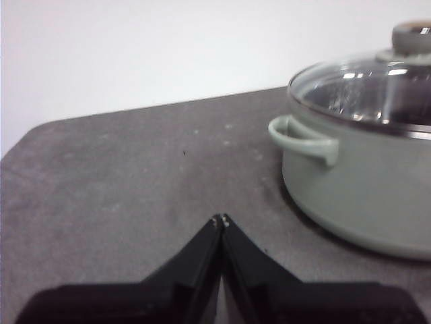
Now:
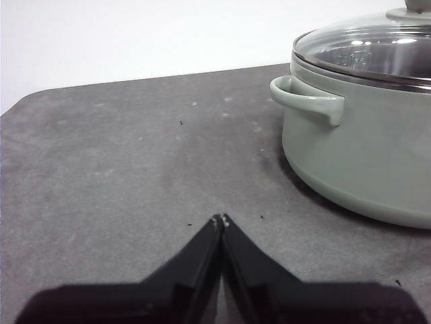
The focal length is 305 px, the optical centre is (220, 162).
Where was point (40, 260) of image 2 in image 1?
hidden
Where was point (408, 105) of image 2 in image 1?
[399, 148]
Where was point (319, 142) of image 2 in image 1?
[318, 179]
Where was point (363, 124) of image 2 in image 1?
[358, 164]
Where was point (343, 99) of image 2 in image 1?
[337, 143]
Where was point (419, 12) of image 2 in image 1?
[407, 54]
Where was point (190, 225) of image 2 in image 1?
hidden
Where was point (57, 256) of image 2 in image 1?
hidden
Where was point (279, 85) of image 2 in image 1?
[276, 126]
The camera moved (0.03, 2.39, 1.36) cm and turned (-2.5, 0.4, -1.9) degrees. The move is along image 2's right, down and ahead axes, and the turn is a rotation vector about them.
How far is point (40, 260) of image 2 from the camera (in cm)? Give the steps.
In image 1: hidden, so can't triangulate
Depth by eye ≈ 27.7 cm
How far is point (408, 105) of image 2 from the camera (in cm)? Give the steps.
In image 1: (399, 148)
Lens distortion: small
Without the rotation = (399, 148) rotated by (2.5, -0.4, 1.9) degrees = (397, 141)
Disparity in y = 141 - 105 = 36 px
Pixels from centre = 141 - 162 = -21 px
Depth = (focal length × move down - pixels from centre × move ahead) / disparity = (305 × 2.39 - (-21) × 1.36) / 36 = (728.95 - (-28.56)) / 36 = 757.51 / 36 = 21.0 cm
